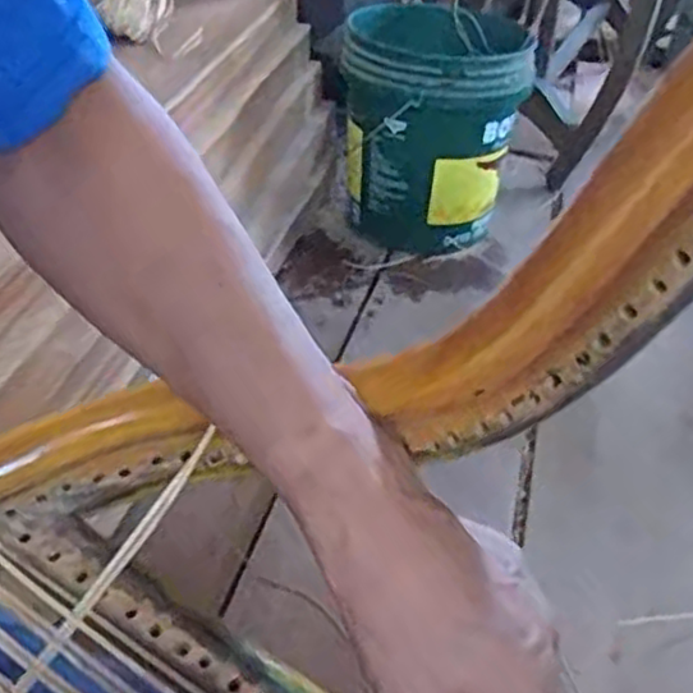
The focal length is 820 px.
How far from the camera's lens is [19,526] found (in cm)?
35.4

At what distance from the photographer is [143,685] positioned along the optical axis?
329mm

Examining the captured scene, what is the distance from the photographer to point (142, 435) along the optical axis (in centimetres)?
37.8

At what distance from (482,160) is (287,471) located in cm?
104.6

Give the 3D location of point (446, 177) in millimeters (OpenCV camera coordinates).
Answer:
(155, -261, 1255)

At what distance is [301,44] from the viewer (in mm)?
1440

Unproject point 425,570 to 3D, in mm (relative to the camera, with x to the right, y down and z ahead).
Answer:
(28, 79, 288)

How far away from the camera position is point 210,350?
0.31 meters

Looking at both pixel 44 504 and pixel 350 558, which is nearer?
pixel 350 558

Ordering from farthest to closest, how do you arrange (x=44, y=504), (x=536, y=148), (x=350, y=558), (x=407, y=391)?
1. (x=536, y=148)
2. (x=44, y=504)
3. (x=407, y=391)
4. (x=350, y=558)

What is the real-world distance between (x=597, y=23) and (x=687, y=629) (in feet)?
5.39

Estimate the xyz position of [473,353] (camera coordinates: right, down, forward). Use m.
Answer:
(0.047, 0.003, 0.301)

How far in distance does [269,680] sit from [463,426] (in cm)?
13.2

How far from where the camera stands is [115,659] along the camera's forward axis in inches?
13.11

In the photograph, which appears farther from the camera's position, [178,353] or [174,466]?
[174,466]

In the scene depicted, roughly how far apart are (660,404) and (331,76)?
0.82 m

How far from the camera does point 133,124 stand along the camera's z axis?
1.050 ft

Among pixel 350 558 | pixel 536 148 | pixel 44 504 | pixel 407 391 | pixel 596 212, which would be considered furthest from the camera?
pixel 536 148

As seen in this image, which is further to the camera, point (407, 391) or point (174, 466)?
point (174, 466)

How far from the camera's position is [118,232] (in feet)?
1.04

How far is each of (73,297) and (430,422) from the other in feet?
0.51

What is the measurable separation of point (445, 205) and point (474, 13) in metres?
0.33

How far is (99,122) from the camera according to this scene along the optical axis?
0.32 meters
